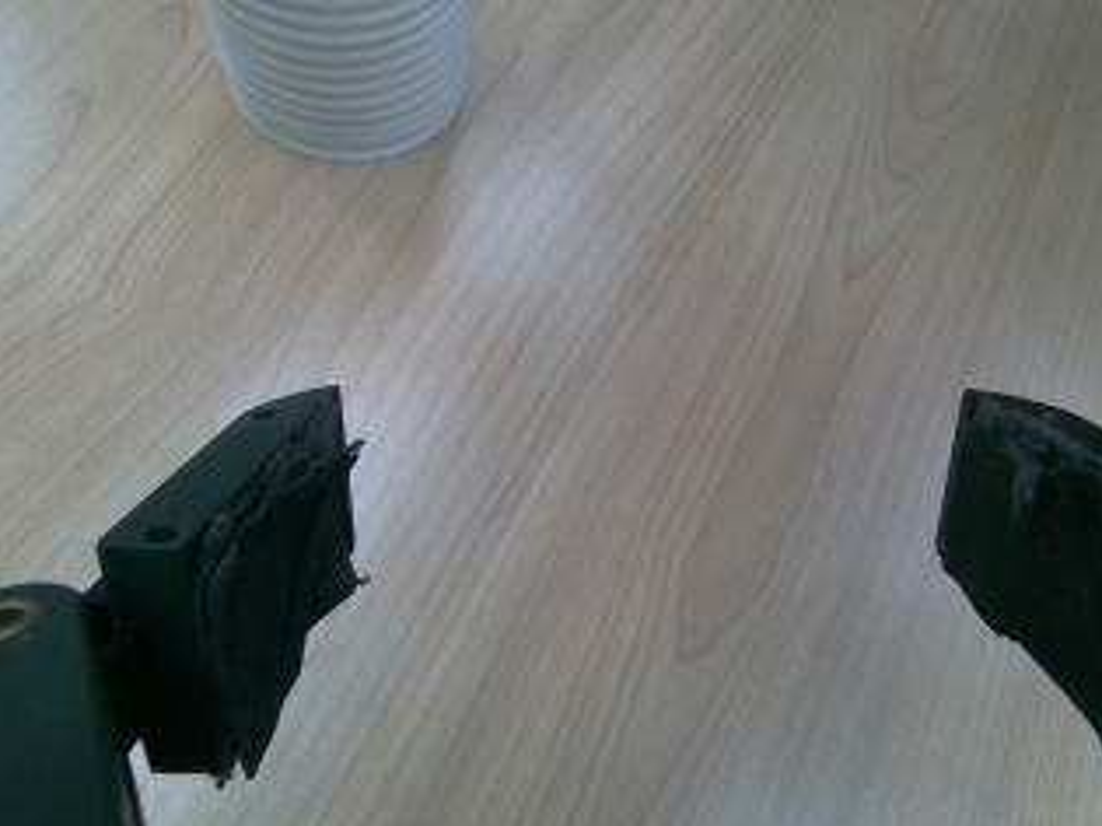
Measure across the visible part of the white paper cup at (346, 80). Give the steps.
Real size ≈ 6.6 cm
Endpoints: (225, 80), (467, 80)
Apparent size = 467 − 225 = 242 px
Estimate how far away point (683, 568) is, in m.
0.191
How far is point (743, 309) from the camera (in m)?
0.221
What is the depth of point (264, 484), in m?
0.073
